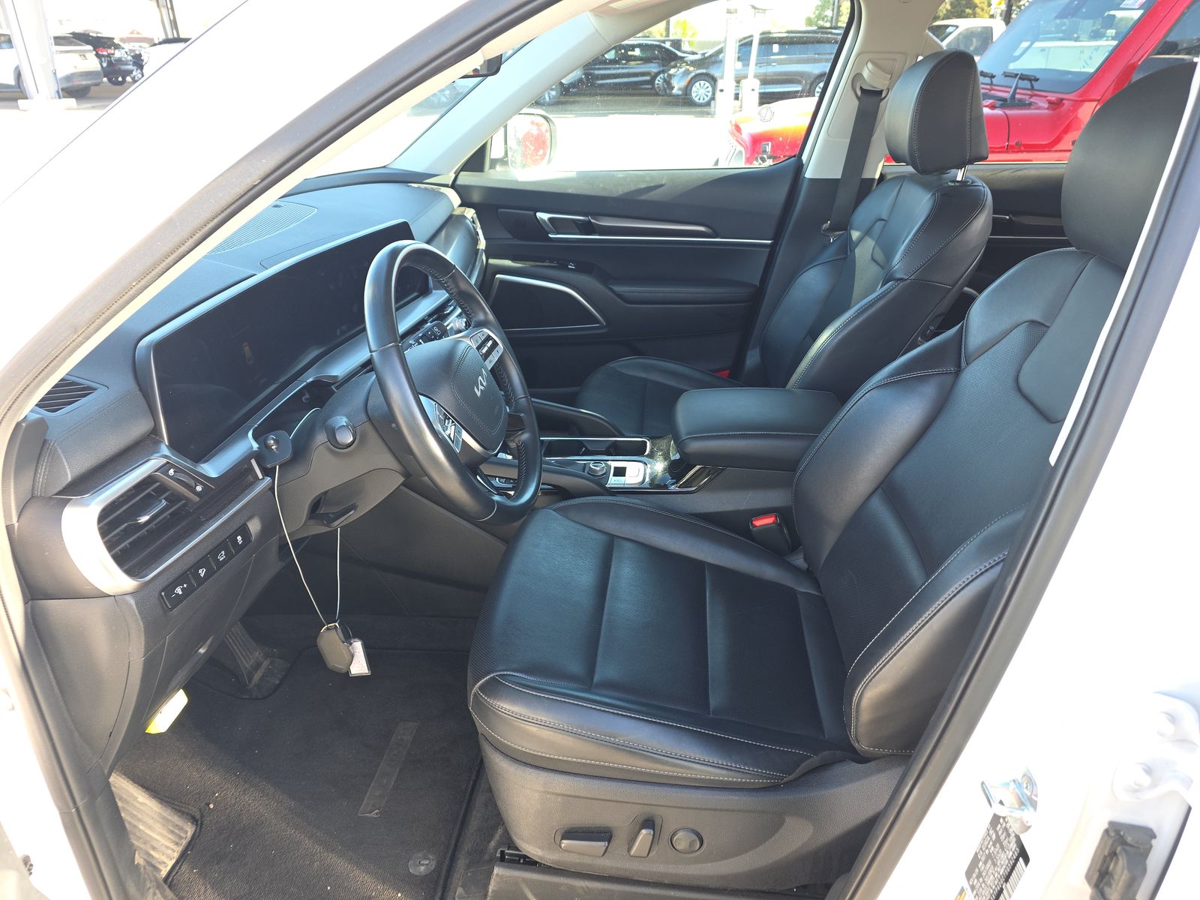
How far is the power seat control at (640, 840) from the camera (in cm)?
96.5
